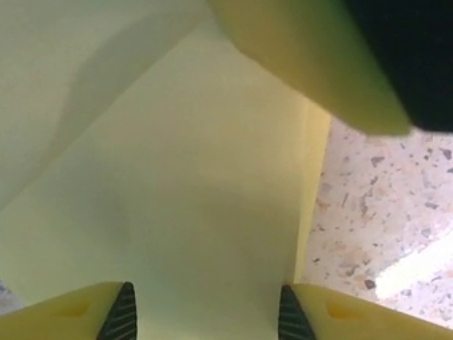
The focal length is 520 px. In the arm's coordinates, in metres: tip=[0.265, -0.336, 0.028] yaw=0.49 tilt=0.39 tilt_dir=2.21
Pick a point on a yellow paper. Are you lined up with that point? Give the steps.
Yellow paper: pixel (177, 200)
Where the gripper would land: (212, 271)
Error right in the image ~ -0.008 m
Error up in the image ~ 0.015 m
Image right, in the arm's axes = (cos(yaw), sin(yaw)) = (cos(0.49), sin(0.49)) = (0.882, 0.471)
Image up, in the arm's axes = (-sin(yaw), cos(yaw)) = (-0.471, 0.882)
Move = error right * image right + error up * image up = -0.008 * (0.882, 0.471) + 0.015 * (-0.471, 0.882) = (-0.014, 0.009) m
Goal = tip + move = (0.265, -0.336) + (-0.014, 0.009) = (0.251, -0.327) m
Distance to move = sqrt((-0.014)**2 + 0.009**2) = 0.017 m
Lined up (within 0.02 m)? 0.017 < 0.02, so yes
